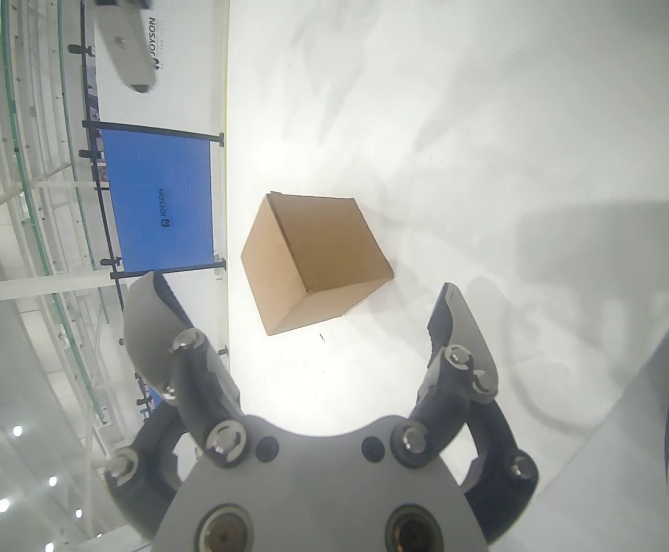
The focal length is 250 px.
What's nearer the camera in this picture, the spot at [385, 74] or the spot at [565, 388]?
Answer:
The spot at [565, 388].
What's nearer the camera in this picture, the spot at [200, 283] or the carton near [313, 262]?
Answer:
The carton near [313, 262].
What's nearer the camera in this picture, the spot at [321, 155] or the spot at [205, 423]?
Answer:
The spot at [205, 423].
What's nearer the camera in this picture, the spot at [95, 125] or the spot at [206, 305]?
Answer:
The spot at [95, 125].
